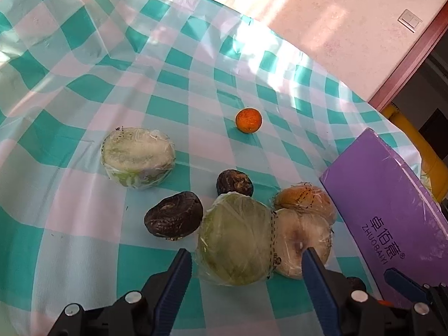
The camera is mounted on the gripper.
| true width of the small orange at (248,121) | 3.7 centimetres. |
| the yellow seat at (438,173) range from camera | 117.6 centimetres. |
